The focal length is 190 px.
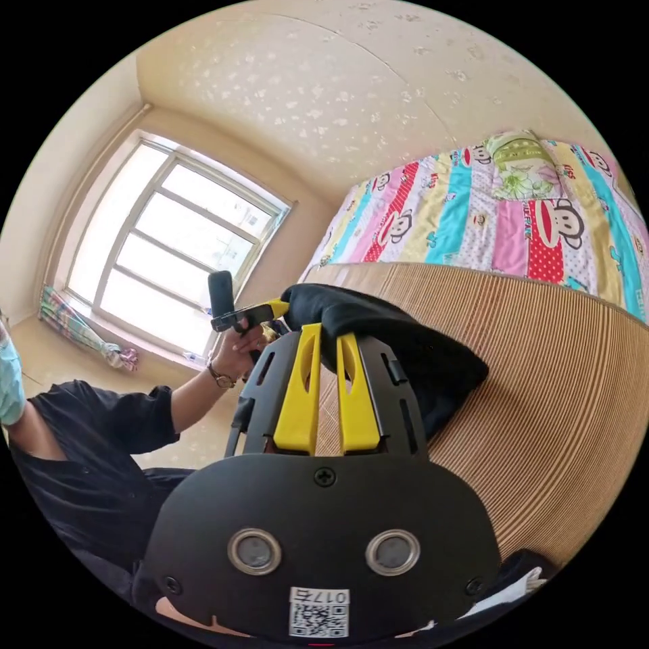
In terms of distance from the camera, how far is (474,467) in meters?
0.227

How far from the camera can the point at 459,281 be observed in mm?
397

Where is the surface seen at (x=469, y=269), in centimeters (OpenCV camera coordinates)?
(35.9, -16.1, 37.9)

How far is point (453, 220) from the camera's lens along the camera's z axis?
456 millimetres

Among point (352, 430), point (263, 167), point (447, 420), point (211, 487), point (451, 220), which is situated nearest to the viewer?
point (211, 487)

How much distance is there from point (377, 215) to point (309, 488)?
39.80 inches

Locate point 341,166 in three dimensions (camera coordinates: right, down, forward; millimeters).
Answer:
(103, -1142, 1000)

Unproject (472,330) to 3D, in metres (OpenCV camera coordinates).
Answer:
(0.313, -0.006, 0.337)

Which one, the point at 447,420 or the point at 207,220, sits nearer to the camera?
the point at 447,420

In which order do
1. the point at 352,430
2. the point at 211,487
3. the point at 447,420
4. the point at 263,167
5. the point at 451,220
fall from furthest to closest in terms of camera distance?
the point at 263,167 > the point at 451,220 > the point at 447,420 > the point at 352,430 > the point at 211,487

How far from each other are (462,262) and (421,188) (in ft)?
1.593

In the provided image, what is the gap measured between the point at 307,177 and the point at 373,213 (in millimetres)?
887

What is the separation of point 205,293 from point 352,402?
1.884 metres

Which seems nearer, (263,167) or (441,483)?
(441,483)

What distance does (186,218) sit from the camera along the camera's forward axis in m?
1.217

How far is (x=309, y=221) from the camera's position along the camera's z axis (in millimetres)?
1514

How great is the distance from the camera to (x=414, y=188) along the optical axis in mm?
650

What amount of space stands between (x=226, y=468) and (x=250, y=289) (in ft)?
5.417

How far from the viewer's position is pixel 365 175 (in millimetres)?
991

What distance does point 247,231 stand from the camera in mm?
1500

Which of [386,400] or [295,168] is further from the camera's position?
[295,168]

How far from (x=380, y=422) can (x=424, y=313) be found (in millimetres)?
452

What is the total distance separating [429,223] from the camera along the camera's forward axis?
530 mm
